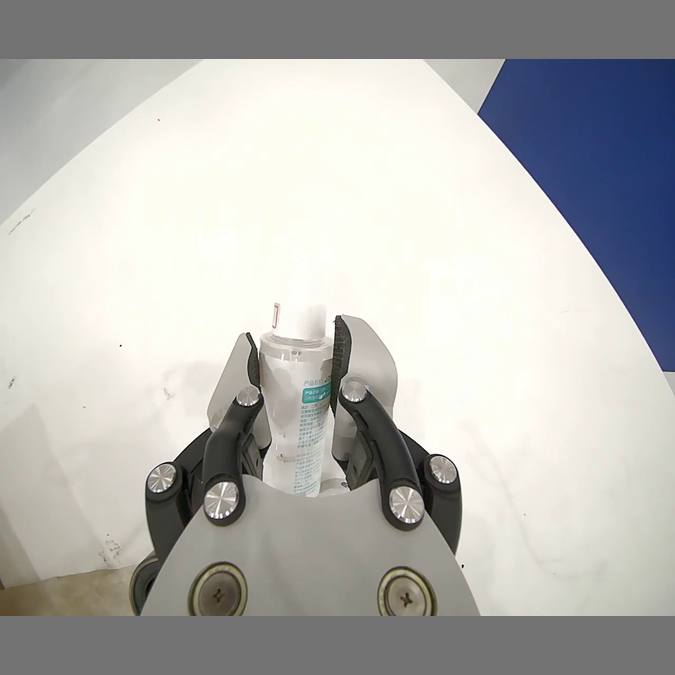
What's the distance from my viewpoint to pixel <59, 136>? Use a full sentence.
Relative to the camera, pixel <59, 136> sits at a depth of 1.041 m.
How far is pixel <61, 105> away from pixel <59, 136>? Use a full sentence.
The direct distance between pixel <61, 105> and pixel <59, 136> works out to 0.187 m.
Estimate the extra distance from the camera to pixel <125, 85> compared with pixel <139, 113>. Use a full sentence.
The extra depth of pixel <125, 85> over pixel <139, 113> is 0.799 m.
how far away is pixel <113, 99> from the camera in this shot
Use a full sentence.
Seen from the camera, pixel <113, 99> lies at a depth of 1.013 m.
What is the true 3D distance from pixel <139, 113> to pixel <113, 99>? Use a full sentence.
Pixel <113, 99> lies at a distance from pixel <139, 113> of about 1.369 m.
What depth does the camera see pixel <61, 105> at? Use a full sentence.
The camera depth at pixel <61, 105> is 1.056 m.
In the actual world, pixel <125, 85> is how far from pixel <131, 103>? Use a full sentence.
The real-world distance between pixel <125, 85> and pixel <131, 103> is approximately 0.119 m.
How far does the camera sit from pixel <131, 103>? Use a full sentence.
Looking through the camera, pixel <131, 103> is about 0.998 m away.
